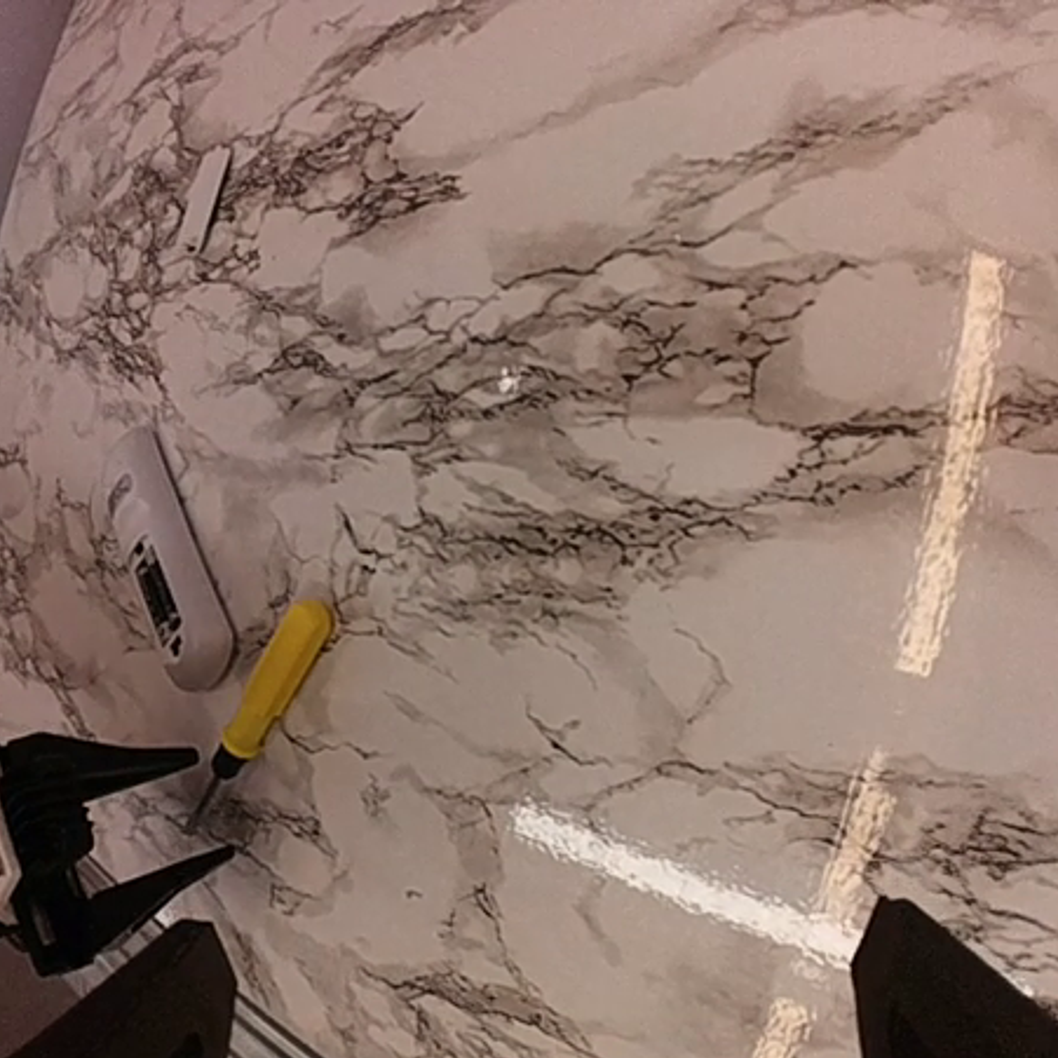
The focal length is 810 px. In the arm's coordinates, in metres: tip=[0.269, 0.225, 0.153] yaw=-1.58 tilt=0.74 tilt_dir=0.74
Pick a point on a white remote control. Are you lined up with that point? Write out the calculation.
White remote control: at (188, 622)
Going straight down, the gripper lands at: (807, 759)
Gap right in the image: about -0.262 m
Gap up in the image: about 0.038 m
Image right, in the arm's axes = (cos(yaw), sin(yaw)) = (cos(-1.58), sin(-1.58)) = (-0.009, -1.000)
Image up, in the arm's axes = (-sin(yaw), cos(yaw)) = (1.000, -0.009)
Move = gap right * image right + gap up * image up = -0.262 * (-0.009, -1.000) + 0.038 * (1.000, -0.009) = (0.040, 0.262) m
New position = tip + move = (0.269, 0.225) + (0.040, 0.262) = (0.309, 0.487) m
Distance to move = sqrt(0.040^2 + 0.262^2) = 0.265 m
Lined up (within 0.02 m)? 0.265 >= 0.02, so no
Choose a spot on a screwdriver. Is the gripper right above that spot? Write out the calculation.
Screwdriver: at (303, 632)
Going straight down, the gripper lands at: (807, 759)
Gap right in the image: about -0.188 m
Gap up in the image: about 0.035 m
Image right, in the arm's axes = (cos(yaw), sin(yaw)) = (cos(-1.58), sin(-1.58)) = (-0.009, -1.000)
Image up, in the arm's axes = (-sin(yaw), cos(yaw)) = (1.000, -0.009)
Move = gap right * image right + gap up * image up = -0.188 * (-0.009, -1.000) + 0.035 * (1.000, -0.009) = (0.037, 0.188) m
New position = tip + move = (0.269, 0.225) + (0.037, 0.188) = (0.306, 0.413) m
Distance to move = sqrt(0.037^2 + 0.188^2) = 0.192 m
Lined up (within 0.02 m)? 0.192 >= 0.02, so no
